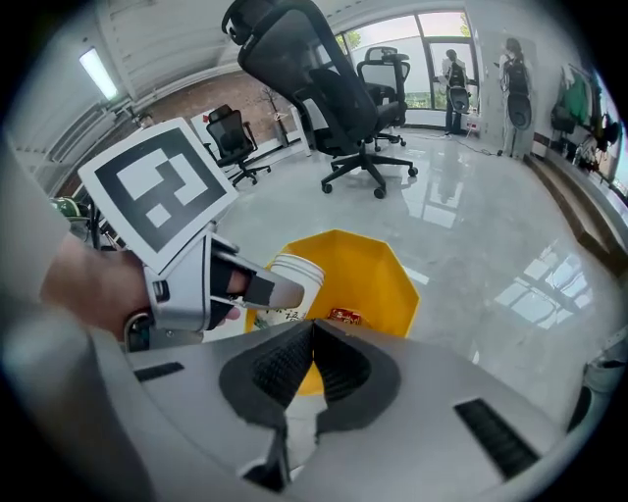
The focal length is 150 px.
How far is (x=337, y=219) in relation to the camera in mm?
738

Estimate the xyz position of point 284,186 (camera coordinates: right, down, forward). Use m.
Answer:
(-0.270, -0.568, 1.302)

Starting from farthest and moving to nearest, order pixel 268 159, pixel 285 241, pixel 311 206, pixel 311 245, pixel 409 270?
1. pixel 268 159
2. pixel 311 206
3. pixel 285 241
4. pixel 409 270
5. pixel 311 245

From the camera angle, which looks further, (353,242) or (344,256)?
(344,256)

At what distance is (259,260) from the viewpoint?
695mm

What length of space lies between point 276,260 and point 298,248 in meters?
0.082

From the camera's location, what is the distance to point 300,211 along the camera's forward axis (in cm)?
89.8

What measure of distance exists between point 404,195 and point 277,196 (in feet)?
3.093

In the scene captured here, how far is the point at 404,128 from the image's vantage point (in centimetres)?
221.5

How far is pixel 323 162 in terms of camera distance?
60.29 inches

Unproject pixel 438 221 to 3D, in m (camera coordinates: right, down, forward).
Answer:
(0.557, -0.119, 0.538)

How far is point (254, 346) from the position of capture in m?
0.071

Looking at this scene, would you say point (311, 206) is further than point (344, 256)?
Yes

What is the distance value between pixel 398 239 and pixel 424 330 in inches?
13.59

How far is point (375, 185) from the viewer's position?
871mm

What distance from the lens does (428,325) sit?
0.315 metres

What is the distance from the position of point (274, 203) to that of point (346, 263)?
975 millimetres

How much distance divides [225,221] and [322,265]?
1.228m

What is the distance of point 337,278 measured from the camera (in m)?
0.324

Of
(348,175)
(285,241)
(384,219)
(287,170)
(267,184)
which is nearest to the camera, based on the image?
(384,219)

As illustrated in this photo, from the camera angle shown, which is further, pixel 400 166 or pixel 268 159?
pixel 268 159

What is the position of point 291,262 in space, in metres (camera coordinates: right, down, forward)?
(-0.025, 0.017, 0.175)

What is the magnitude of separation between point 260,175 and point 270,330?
2.270 metres
